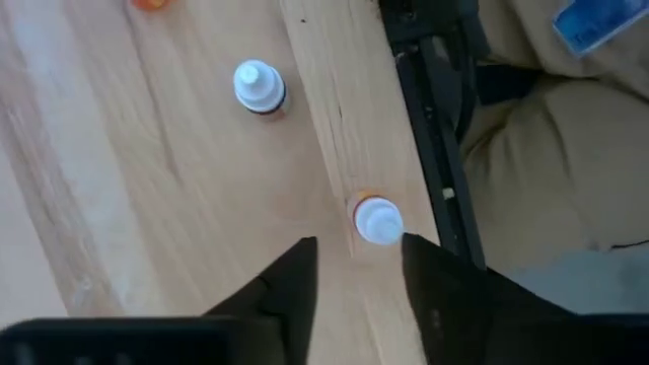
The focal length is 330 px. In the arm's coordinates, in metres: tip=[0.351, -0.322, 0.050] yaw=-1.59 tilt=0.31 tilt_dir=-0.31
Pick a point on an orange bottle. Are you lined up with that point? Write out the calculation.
Orange bottle: at (378, 219)
Spot straight below the gripper: (339, 220)
Offset right in the image ≈ 0.009 m
Offset up in the image ≈ 0.006 m
Image right, in the arm's axes = (cos(yaw), sin(yaw)) = (cos(-1.59), sin(-1.59)) = (-0.019, -1.000)
Image up, in the arm's axes = (-sin(yaw), cos(yaw)) = (1.000, -0.019)
Move = offset right × image right + offset up × image up = 0.009 × (-0.019, -1.000) + 0.006 × (1.000, -0.019) = (0.006, -0.009) m
New position = tip + move = (0.351, -0.322) + (0.006, -0.009) = (0.357, -0.331) m
Length of the move = √(0.006² + (-0.009)²) = 0.011 m
Lined up (within 0.02 m)? 0.011 < 0.02, so yes
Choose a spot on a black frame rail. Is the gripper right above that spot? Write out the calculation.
Black frame rail: at (438, 161)
Spot straight below the gripper: (339, 220)
Offset right in the image ≈ 0.049 m
Offset up in the image ≈ 0.028 m
Image right, in the arm's axes = (cos(yaw), sin(yaw)) = (cos(-1.59), sin(-1.59)) = (-0.019, -1.000)
Image up, in the arm's axes = (-sin(yaw), cos(yaw)) = (1.000, -0.019)
Move = offset right × image right + offset up × image up = 0.049 × (-0.019, -1.000) + 0.028 × (1.000, -0.019) = (0.027, -0.050) m
New position = tip + move = (0.351, -0.322) + (0.027, -0.050) = (0.378, -0.372) m
Length of the move = √(0.027² + (-0.050)²) = 0.057 m
Lined up (within 0.02 m)? 0.057 ≥ 0.02, so no
